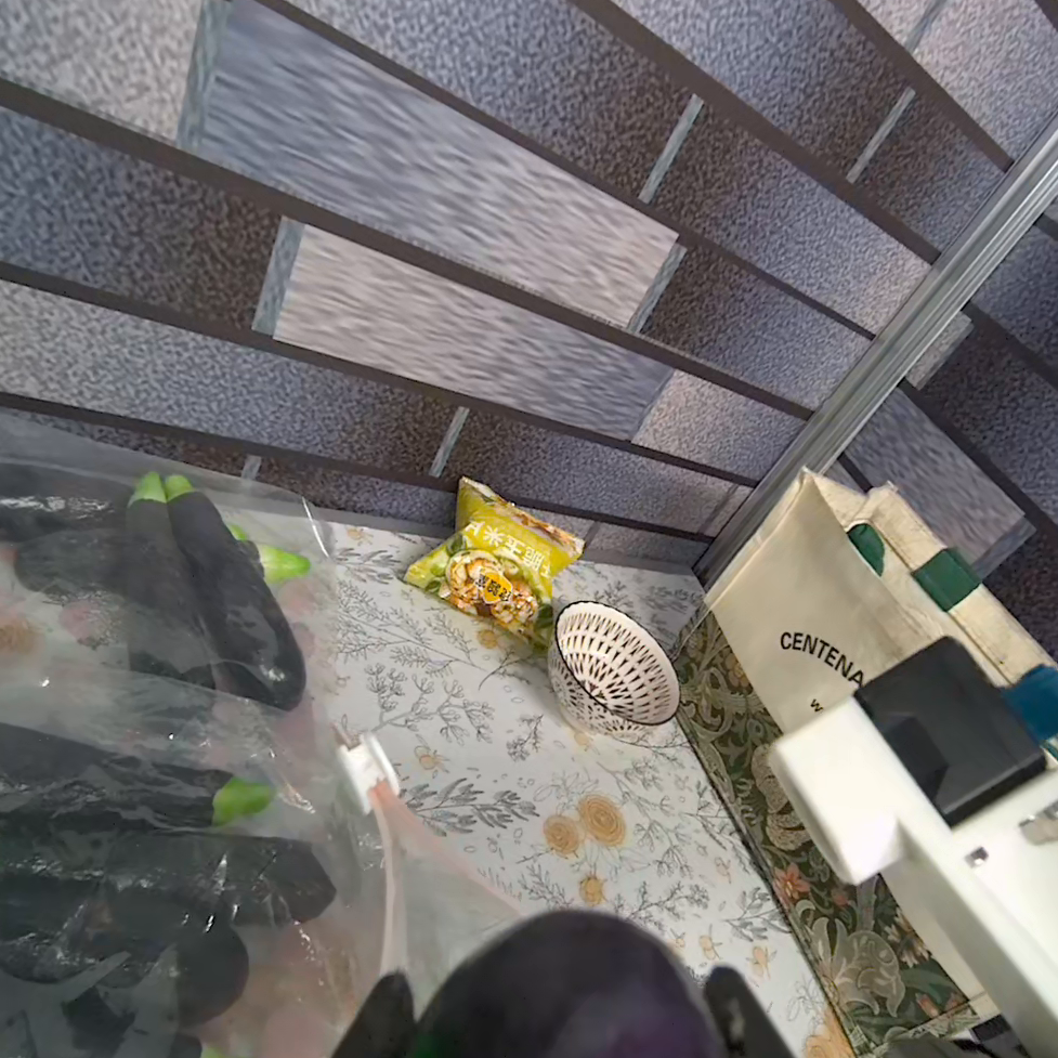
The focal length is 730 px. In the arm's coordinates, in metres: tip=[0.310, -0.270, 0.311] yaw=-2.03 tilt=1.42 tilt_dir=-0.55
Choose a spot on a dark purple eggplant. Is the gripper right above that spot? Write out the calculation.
Dark purple eggplant: at (567, 1056)
Going straight down, the gripper lands at: (549, 1000)
Error right in the image: about -0.009 m, ignoring height (the point only appears right of the landing spot because of the viewpoint)
Error up in the image: about -0.015 m
Image right, in the arm's axes = (cos(yaw), sin(yaw)) = (cos(-2.03), sin(-2.03)) = (-0.443, -0.896)
Image up, in the arm's axes = (-sin(yaw), cos(yaw)) = (0.896, -0.443)
Move = error right * image right + error up * image up = -0.009 * (-0.443, -0.896) + (-0.015) * (0.896, -0.443) = (-0.009, 0.015) m
New position = tip + move = (0.310, -0.270) + (-0.009, 0.015) = (0.301, -0.255) m
Distance to move = sqrt((-0.009)^2 + 0.015^2) = 0.017 m
Lined up (within 0.02 m)? 0.017 < 0.02, so yes
